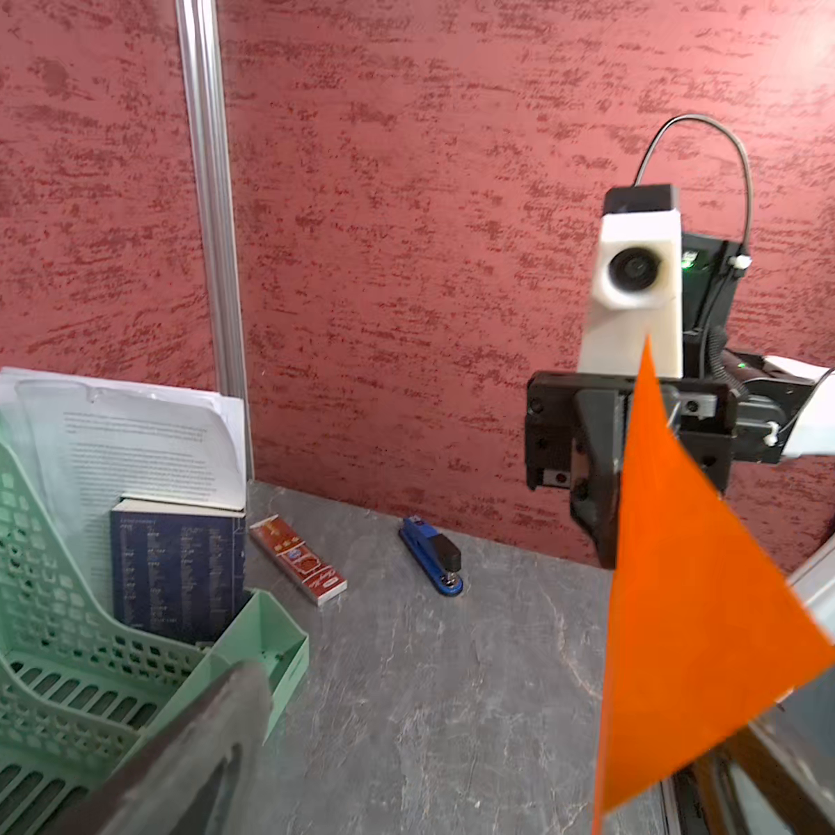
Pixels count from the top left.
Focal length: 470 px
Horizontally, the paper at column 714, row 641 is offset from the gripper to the right.
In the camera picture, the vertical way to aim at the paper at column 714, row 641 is up.
